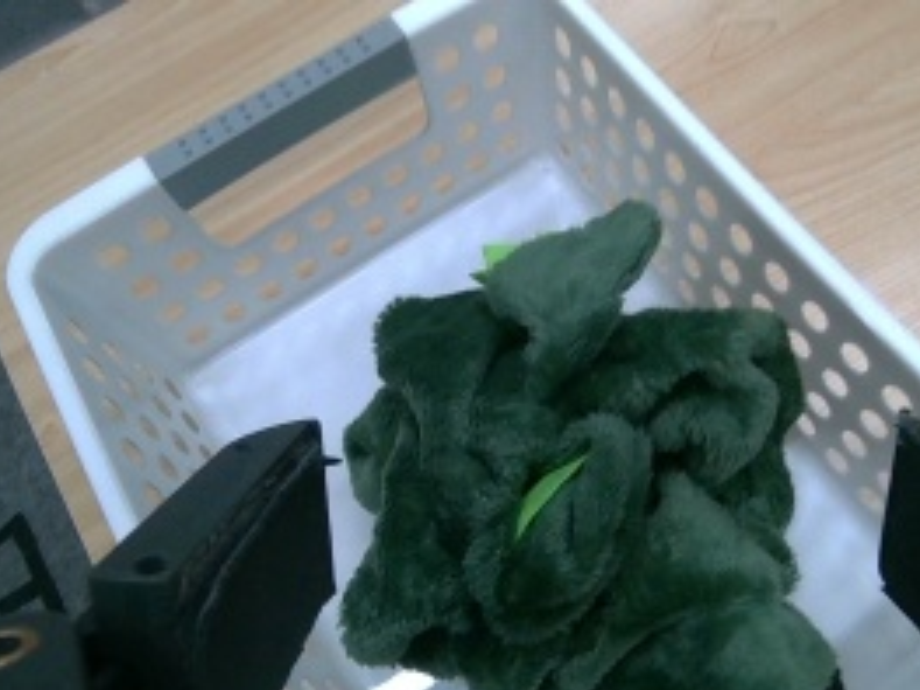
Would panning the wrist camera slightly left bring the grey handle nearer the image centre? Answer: yes
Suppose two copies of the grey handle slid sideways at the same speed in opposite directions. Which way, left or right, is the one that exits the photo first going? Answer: left
